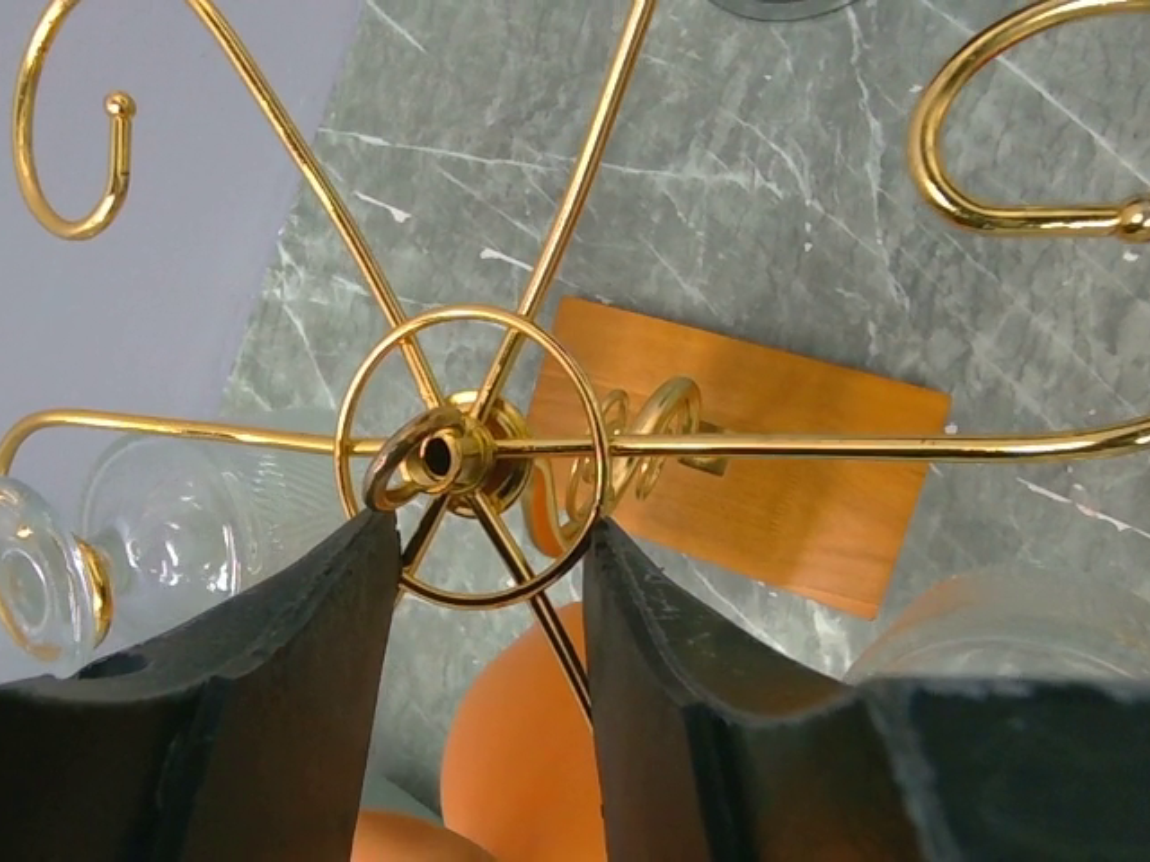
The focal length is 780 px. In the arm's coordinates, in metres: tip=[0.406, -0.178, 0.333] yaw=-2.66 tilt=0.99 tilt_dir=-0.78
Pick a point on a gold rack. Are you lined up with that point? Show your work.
Gold rack: pixel (460, 457)
Going straight down, the gripper lands at: (733, 486)
Gap right in the picture ~ 0.002 m
Gap up in the picture ~ 0.013 m
Picture right, in the arm's axes = (cos(yaw), sin(yaw)) = (cos(-2.66), sin(-2.66)) = (-0.886, -0.463)
Picture up, in the arm's axes = (-sin(yaw), cos(yaw)) = (0.463, -0.886)
Move = gap right * picture right + gap up * picture up = 0.002 * (-0.886, -0.463) + 0.013 * (0.463, -0.886) = (0.004, -0.012) m
New position = tip + move = (0.406, -0.178) + (0.004, -0.012) = (0.410, -0.190) m
Length of the move = sqrt(0.004**2 + (-0.012)**2) = 0.013 m
Lined up (within 0.02 m)? 0.013 < 0.02, so yes
